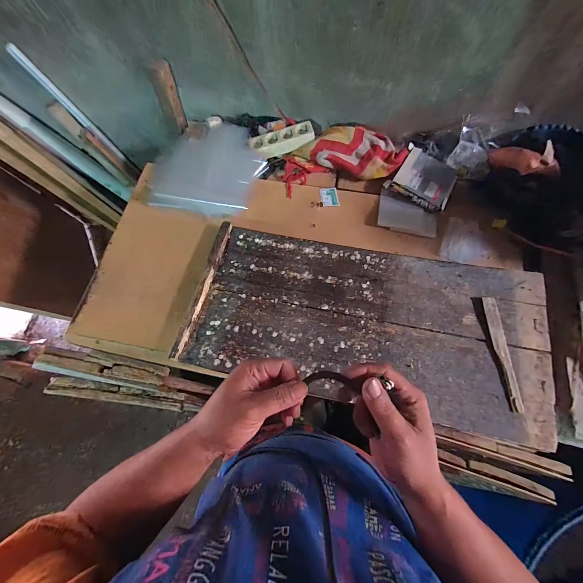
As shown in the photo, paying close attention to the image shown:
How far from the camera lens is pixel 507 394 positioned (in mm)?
495

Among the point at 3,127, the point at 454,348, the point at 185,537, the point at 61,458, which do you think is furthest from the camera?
the point at 61,458

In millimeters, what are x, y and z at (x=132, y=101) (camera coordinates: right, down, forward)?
(-555, -661, 904)

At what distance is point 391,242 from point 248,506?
0.60 m

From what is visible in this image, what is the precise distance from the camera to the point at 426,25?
20.02 inches

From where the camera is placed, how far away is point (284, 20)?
0.55 m

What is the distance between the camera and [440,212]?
2.198ft

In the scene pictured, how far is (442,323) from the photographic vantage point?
553 millimetres

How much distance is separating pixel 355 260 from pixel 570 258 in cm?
49.6

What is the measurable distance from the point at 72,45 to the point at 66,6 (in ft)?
0.31

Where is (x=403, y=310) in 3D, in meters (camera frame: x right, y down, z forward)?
(0.246, 0.041, 0.568)

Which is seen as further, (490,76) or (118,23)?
(118,23)

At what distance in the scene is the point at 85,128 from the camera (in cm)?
93.4

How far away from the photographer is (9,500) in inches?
47.86

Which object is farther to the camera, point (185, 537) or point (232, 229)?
point (232, 229)

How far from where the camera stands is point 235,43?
617 mm

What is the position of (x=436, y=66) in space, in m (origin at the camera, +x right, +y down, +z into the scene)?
(0.318, -0.493, 0.568)

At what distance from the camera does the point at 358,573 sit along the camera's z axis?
21.9cm

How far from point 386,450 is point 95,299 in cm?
68.6

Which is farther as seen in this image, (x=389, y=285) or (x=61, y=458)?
(x=61, y=458)

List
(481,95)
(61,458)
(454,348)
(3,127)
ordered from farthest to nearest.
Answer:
(61,458)
(3,127)
(481,95)
(454,348)

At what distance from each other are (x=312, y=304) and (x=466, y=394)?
0.35 meters

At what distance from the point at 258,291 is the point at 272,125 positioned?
1.651 feet
